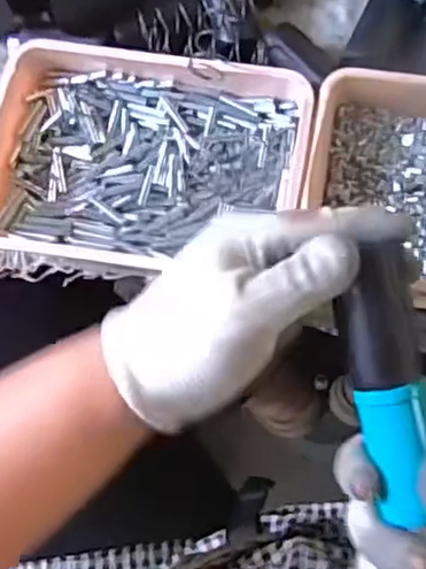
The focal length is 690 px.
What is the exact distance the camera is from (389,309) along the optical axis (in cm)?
29.4

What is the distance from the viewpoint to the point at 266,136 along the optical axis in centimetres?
45.0

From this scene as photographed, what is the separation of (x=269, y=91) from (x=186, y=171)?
0.077m

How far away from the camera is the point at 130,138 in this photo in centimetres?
45.7

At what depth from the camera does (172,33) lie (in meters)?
0.444

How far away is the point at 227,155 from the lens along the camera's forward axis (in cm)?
44.9

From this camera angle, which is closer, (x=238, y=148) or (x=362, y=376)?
(x=362, y=376)

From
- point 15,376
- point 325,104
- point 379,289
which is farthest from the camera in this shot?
point 325,104

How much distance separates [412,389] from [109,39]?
30.2cm

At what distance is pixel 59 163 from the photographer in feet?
1.499

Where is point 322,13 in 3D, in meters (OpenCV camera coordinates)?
(0.079, -0.198, 0.482)

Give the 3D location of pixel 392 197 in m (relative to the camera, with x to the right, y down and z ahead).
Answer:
(0.115, -0.056, 0.432)

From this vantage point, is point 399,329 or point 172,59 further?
point 172,59

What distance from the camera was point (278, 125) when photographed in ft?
1.466

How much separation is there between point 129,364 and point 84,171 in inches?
7.84

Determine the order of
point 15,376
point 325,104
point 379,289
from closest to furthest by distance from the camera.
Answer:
point 379,289 < point 15,376 < point 325,104

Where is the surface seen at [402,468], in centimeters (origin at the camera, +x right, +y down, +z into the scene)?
(8.1, 7.7, 29.4)

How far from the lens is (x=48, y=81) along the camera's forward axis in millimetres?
466

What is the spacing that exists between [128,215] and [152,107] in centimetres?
7.5

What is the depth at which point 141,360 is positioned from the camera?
11.55 inches

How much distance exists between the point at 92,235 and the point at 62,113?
0.283 feet

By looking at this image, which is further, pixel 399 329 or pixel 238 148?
pixel 238 148

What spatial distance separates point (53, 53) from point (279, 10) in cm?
16.0
